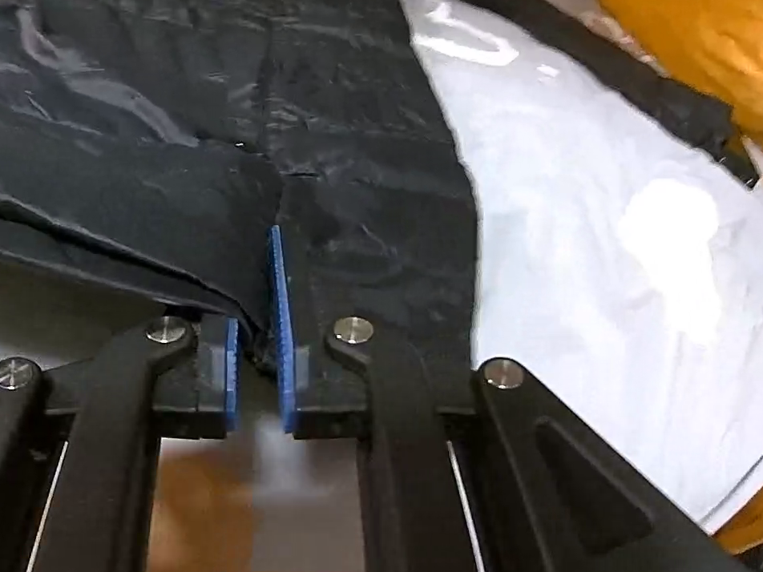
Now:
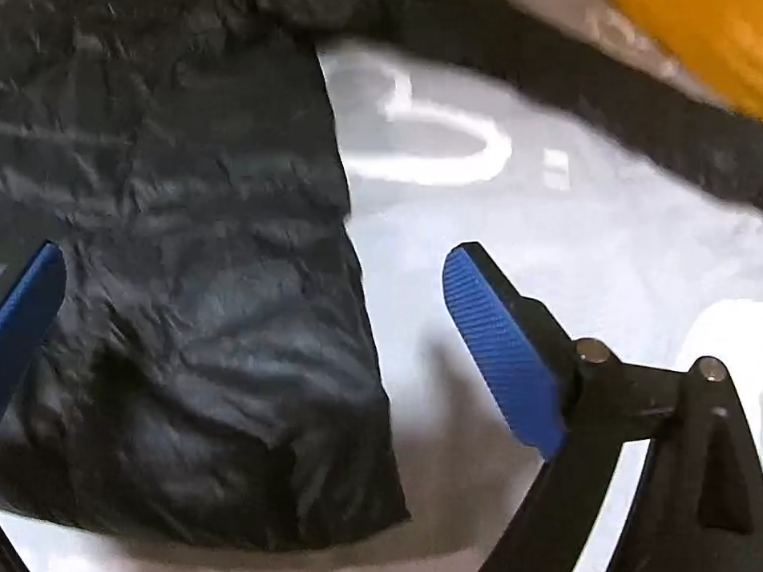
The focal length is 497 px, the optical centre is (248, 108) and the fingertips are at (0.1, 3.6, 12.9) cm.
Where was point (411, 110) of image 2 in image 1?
[448, 20]
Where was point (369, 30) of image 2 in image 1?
out of view
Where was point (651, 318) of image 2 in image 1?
[615, 171]
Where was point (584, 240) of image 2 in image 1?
[566, 114]
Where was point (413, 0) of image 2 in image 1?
out of view
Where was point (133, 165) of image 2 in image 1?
[276, 12]
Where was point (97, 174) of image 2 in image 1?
[252, 15]
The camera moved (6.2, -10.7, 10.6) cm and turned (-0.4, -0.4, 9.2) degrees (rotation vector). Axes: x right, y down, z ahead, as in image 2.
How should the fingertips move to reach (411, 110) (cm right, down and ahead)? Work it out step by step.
Match in image 1: (448, 20)
Lens distortion: too large to triangulate
Depth ≈ 29.7 cm
Right of the camera ≈ 10.1 cm
Down from the camera ≈ 0.1 cm
From the fingertips = (right, down, depth) - fingertips = (10.1, 0.1, 29.7) - (0.1, 3.6, 12.9) = (10.0, -3.5, 16.8) cm
Is that point where the fingertips would close? no
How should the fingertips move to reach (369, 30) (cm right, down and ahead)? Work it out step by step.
Match in image 1: out of view, so can't triangulate
Depth ≈ 32.1 cm
Right of the camera ≈ 8.0 cm
Down from the camera ≈ -5.1 cm
From the fingertips = (right, down, depth) - fingertips = (8.0, -5.1, 32.1) - (0.1, 3.6, 12.9) = (7.9, -8.7, 19.2) cm
Is that point where the fingertips would close? no
